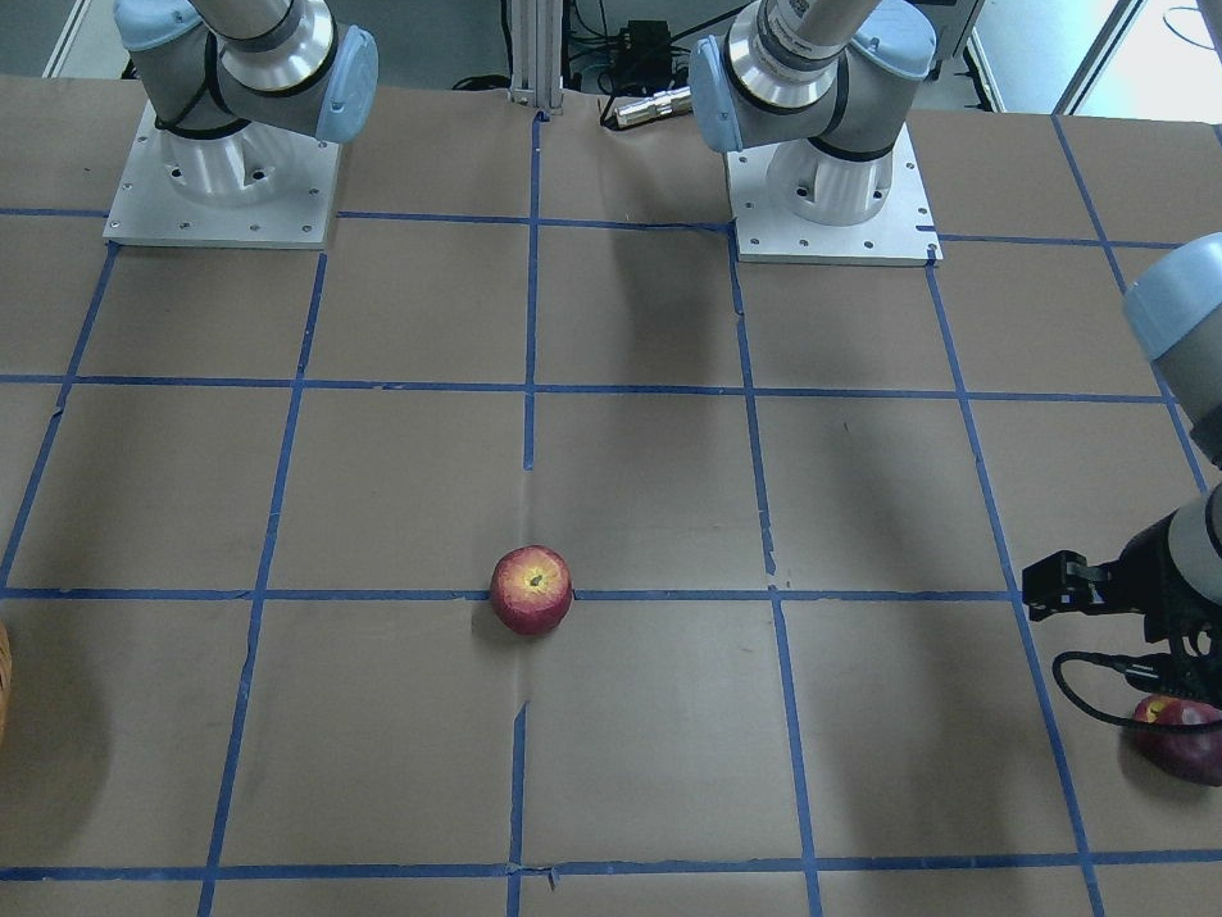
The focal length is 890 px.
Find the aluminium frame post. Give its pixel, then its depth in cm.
(536, 22), 109.2 cm
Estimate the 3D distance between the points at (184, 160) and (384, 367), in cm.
34.7
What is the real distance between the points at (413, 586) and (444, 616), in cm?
4.3
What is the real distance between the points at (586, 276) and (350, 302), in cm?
27.3
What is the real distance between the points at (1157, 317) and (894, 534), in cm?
42.5
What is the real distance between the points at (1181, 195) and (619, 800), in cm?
106.0
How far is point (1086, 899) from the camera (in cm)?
74.4
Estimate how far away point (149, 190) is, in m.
1.07
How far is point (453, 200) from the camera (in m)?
1.10
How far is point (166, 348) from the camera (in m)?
0.98
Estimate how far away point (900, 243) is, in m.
1.09
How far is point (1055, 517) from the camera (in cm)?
92.0
